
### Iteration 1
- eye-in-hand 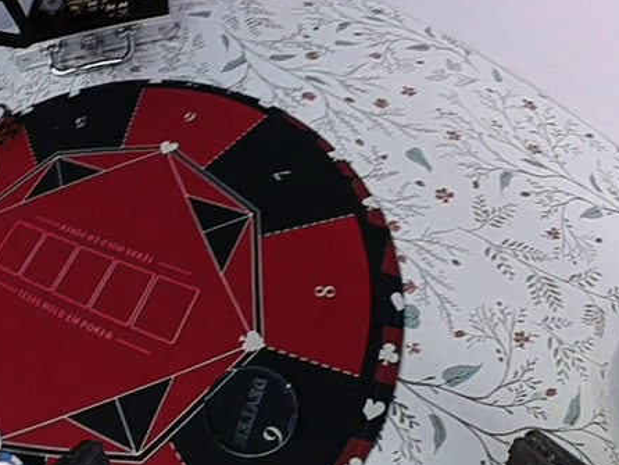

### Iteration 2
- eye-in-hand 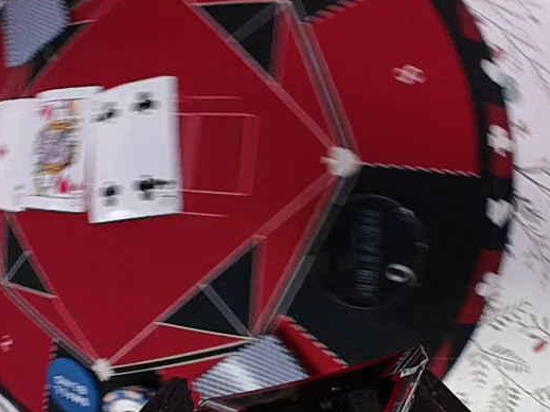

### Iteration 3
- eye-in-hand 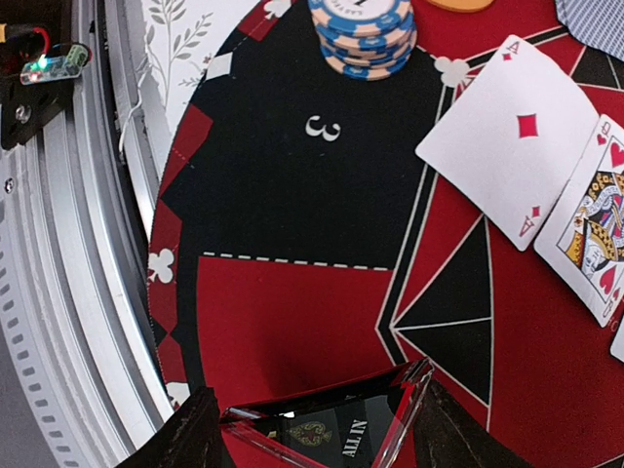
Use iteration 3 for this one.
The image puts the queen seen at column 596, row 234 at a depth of 108 mm.
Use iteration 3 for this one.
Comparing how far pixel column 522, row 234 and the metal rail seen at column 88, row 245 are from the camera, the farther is the metal rail seen at column 88, row 245.
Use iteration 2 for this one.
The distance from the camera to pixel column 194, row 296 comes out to 200 mm.
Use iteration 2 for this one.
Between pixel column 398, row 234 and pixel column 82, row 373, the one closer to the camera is pixel column 398, row 234.
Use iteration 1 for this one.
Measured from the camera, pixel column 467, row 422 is 291 mm away.
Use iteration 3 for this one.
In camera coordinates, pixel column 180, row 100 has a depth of 141 mm.
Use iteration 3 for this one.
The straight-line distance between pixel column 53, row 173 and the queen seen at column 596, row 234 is 278 mm.
